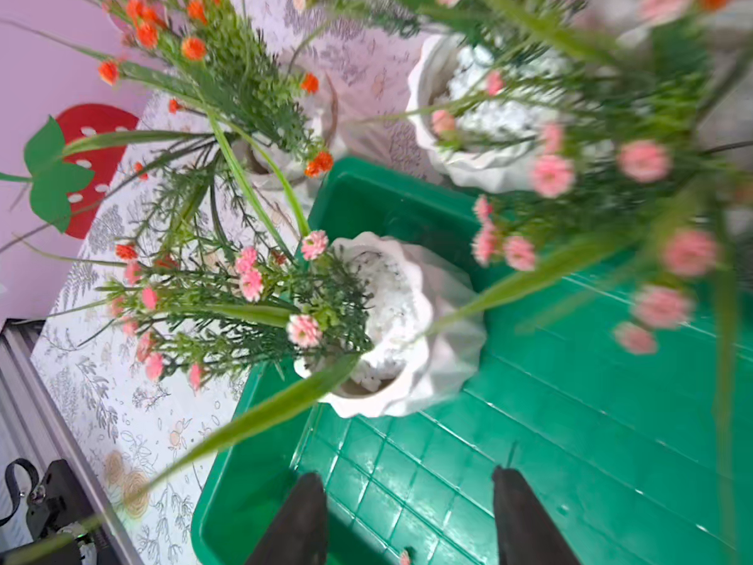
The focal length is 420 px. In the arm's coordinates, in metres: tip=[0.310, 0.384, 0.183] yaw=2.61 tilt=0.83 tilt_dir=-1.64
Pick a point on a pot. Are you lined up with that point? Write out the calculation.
Pot: at (421, 345)
Spot straight below the gripper: (538, 430)
Offset right in the image ~ -0.036 m
Offset up in the image ~ 0.040 m
Image right, in the arm's axes = (cos(yaw), sin(yaw)) = (cos(2.61), sin(2.61)) = (-0.862, 0.507)
Image up, in the arm's axes = (-sin(yaw), cos(yaw)) = (-0.507, -0.862)
Move = offset right * image right + offset up * image up = -0.036 * (-0.862, 0.507) + 0.040 * (-0.507, -0.862) = (0.011, -0.053) m
Goal = tip + move = (0.310, 0.384) + (0.011, -0.053) = (0.321, 0.331) m
Distance to move = sqrt(0.011**2 + (-0.053)**2) = 0.054 m
Lined up (within 0.02 m)? 0.054 >= 0.02, so no
